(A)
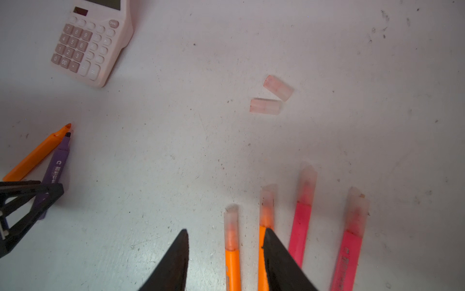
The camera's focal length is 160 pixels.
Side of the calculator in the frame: left.
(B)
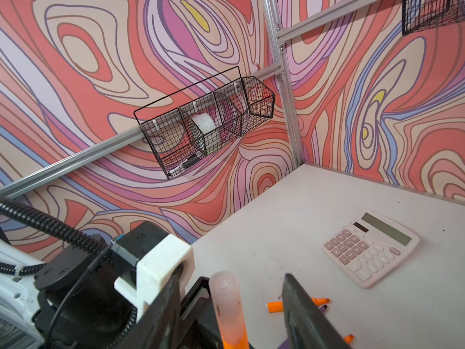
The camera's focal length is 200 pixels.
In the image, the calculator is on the right.
